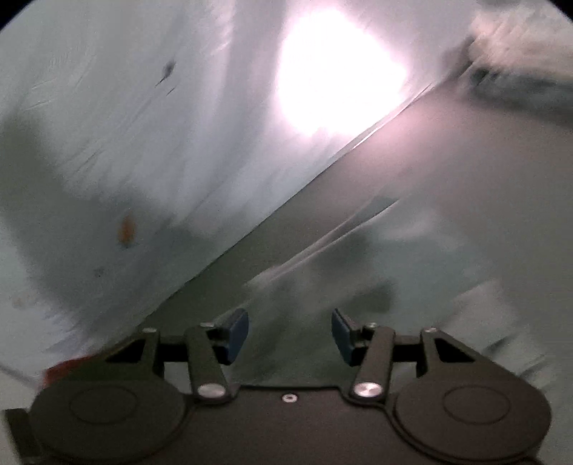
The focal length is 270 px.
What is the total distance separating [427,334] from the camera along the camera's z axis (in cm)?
8.4

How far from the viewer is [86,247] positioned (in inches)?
16.98

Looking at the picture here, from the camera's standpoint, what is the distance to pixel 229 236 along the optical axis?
0.492 metres

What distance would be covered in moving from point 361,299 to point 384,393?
194 millimetres

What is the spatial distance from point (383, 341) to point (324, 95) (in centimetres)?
40.7

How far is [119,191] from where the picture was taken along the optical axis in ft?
1.282

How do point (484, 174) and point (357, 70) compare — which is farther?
point (357, 70)

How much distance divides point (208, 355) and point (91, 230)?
50.2 cm

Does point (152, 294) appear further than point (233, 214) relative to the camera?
Yes

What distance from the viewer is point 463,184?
0.777 feet

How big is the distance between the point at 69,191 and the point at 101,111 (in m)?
0.162

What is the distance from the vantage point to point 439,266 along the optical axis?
0.210m

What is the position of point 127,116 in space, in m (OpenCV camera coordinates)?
(-0.257, -0.207, 0.322)

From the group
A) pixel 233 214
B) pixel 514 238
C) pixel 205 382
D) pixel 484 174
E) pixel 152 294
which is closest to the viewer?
pixel 205 382

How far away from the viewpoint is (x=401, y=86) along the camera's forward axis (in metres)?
0.377

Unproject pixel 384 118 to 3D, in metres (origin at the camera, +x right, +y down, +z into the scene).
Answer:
(0.153, -0.222, 0.400)

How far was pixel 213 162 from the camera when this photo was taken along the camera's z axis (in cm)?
41.4
